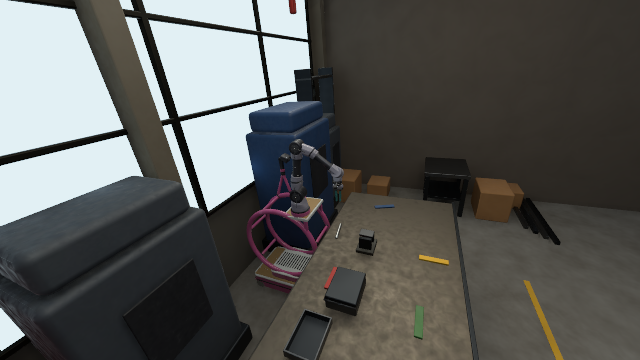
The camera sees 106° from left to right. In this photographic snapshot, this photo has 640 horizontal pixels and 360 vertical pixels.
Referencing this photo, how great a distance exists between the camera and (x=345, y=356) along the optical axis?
1256mm

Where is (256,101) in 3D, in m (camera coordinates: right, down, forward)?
(-0.730, -0.902, 2.793)

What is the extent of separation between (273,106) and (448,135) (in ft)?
9.448

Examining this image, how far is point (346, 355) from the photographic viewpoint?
1.260m

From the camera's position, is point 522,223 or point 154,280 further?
point 522,223

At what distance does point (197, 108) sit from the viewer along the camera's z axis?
2.120 meters

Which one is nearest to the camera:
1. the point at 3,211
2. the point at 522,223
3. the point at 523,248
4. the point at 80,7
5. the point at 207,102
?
the point at 3,211

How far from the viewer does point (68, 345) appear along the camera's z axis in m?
1.030

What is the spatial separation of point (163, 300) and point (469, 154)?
437.3 cm

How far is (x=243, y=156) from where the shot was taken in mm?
2723

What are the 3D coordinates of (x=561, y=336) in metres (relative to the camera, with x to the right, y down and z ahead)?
(2.016, 1.306, 2.028)

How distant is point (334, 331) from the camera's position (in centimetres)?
138.0

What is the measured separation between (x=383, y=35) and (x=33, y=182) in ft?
13.692

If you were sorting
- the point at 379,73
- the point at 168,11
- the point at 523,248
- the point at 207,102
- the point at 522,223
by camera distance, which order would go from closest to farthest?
1. the point at 168,11
2. the point at 207,102
3. the point at 523,248
4. the point at 522,223
5. the point at 379,73

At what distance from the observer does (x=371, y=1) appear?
3.643m

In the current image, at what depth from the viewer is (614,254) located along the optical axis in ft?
9.115

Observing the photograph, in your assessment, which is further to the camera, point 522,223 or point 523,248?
point 522,223

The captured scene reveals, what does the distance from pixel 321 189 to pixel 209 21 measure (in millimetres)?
2067

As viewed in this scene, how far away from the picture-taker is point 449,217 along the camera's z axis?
228.7 centimetres

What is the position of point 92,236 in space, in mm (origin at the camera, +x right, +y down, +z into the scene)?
(-1038, 258, 1109)

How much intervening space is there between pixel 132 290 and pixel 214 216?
1244mm

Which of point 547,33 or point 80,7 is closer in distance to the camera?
point 80,7

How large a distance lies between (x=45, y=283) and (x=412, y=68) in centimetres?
436.9
